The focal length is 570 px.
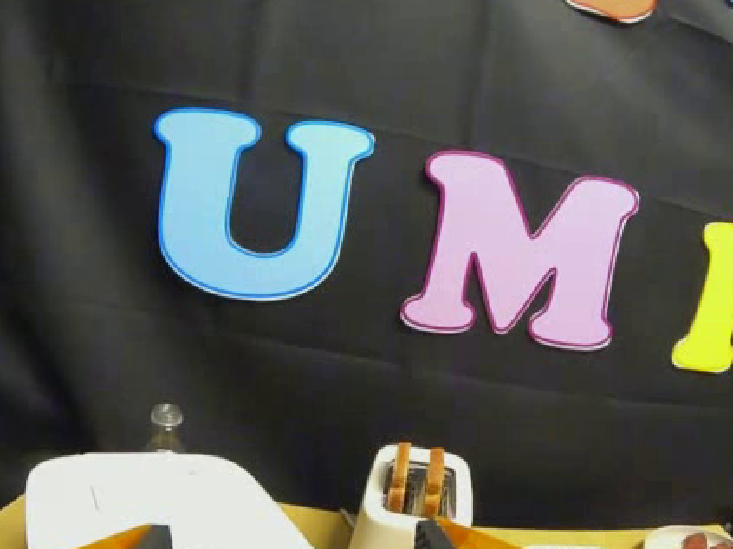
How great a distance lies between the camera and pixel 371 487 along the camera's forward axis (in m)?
0.569

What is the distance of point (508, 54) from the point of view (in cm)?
79.6

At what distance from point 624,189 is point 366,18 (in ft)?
1.636

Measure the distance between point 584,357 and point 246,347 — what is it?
506 mm

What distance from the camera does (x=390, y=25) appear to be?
31.04 inches

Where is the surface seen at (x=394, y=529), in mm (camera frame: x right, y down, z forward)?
(36, 295, 514)

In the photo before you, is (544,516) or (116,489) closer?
(116,489)

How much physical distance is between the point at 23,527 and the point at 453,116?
0.892m

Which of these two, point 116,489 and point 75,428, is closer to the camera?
point 116,489

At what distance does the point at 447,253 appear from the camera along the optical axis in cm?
80.7

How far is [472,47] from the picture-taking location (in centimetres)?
80.2

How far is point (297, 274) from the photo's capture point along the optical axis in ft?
2.608

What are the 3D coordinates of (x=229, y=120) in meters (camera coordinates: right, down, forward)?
(-0.199, -0.262, 0.777)

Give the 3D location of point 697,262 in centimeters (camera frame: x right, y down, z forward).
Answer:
(52.4, -2.2, 75.9)

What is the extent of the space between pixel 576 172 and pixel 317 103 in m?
0.408

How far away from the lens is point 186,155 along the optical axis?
77.2 centimetres

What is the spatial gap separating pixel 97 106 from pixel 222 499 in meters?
0.674

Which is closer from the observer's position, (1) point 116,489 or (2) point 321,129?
(1) point 116,489

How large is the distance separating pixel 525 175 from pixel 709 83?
0.405 meters

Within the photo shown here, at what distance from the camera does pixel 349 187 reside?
796 mm

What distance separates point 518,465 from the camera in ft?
2.595
